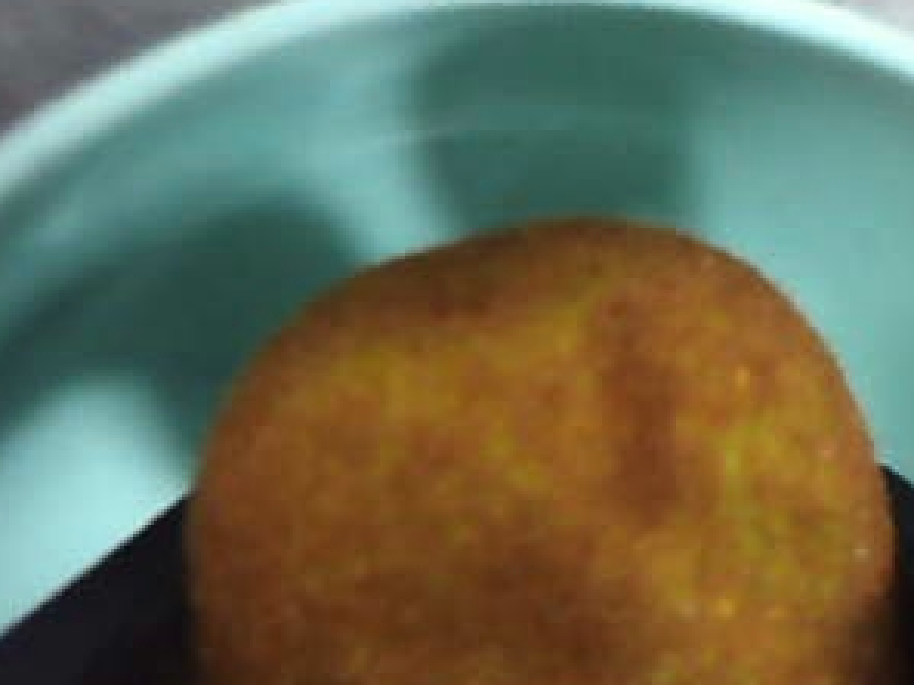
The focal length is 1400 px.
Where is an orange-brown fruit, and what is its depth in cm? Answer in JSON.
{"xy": [538, 532], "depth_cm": 8.7}
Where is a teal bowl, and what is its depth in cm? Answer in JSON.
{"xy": [4, 387], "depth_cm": 12.9}
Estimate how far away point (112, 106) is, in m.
0.109
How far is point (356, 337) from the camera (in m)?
0.097
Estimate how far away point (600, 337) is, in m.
0.095
